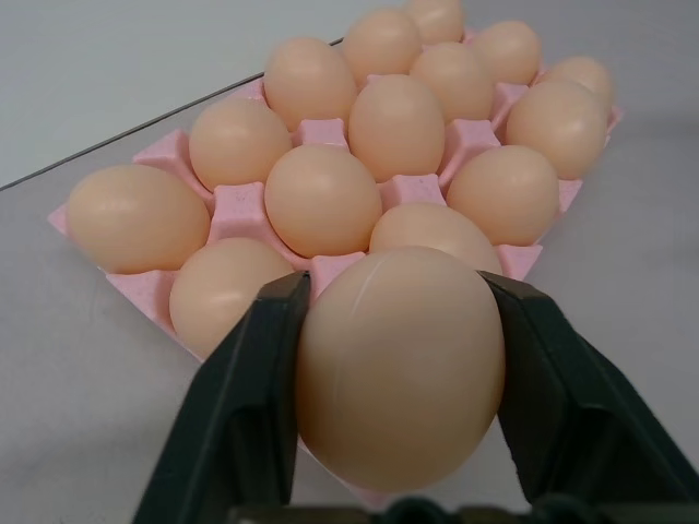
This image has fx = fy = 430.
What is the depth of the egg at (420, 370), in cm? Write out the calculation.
True size: about 3.8 cm
Endpoints: (297, 370), (504, 370)
Size in the image = 504 - 297 = 207 px
Distance = focal length * true size / size in the image = 430 * 3.8 / 207 = 7.9 cm
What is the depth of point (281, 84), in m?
0.179
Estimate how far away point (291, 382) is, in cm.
7.3
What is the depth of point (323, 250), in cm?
14.5
